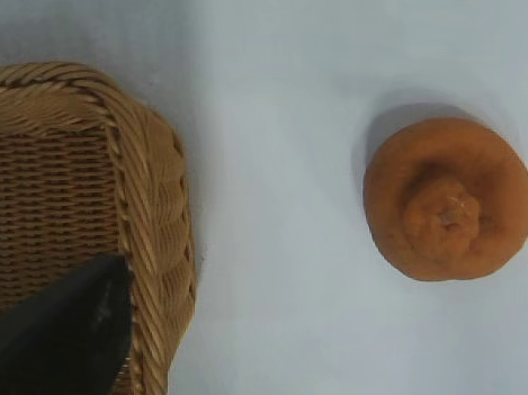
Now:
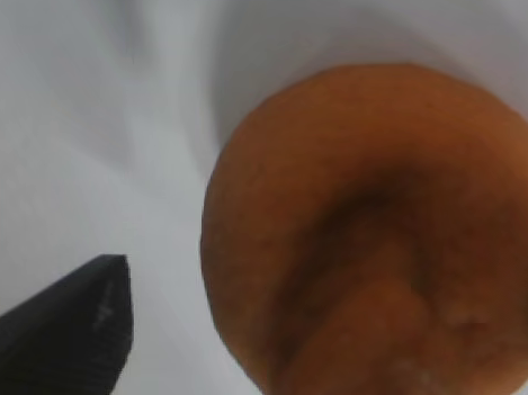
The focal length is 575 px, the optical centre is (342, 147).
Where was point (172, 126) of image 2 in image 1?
[344, 154]
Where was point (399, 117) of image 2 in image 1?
[461, 133]
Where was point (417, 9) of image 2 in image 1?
[467, 101]
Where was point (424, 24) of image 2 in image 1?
[470, 108]
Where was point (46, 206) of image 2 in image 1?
[266, 198]
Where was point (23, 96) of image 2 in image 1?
[273, 137]
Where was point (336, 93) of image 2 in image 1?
[433, 126]
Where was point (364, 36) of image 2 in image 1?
[442, 112]
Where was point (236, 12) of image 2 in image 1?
[386, 100]
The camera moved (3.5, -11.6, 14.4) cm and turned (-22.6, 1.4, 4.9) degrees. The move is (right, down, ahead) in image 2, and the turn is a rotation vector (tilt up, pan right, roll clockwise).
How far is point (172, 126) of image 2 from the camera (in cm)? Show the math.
Match in image 1: (344, 154)
Lens distortion: small
Without the rotation = (344, 154) rotated by (22.6, -1.4, -4.9) degrees = (320, -83)
Parallax in y = -83 − 126 = -209 px
Pixels from centre = -83 − 147 = -230 px
Depth = (focal length × move down − pixels from centre × move ahead) ÷ parallax = (575 × (-11.6) − (-230) × 14.4) ÷ (-209) = (-6670 − (-3312)) ÷ (-209) = -3358 ÷ (-209) = 16.1 cm
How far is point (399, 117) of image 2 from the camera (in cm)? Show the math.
Match in image 1: (461, 133)
Lens distortion: small
Without the rotation = (461, 133) rotated by (22.6, -1.4, -4.9) degrees = (445, -119)
Parallax in y = -119 − 117 = -236 px
Pixels from centre = -119 − 147 = -266 px
Depth = (focal length × move down − pixels from centre × move ahead) ÷ parallax = (575 × (-11.6) − (-266) × 14.4) ÷ (-236) = (-6670 − (-3830.4)) ÷ (-236) = -2839.6 ÷ (-236) = 12.0 cm
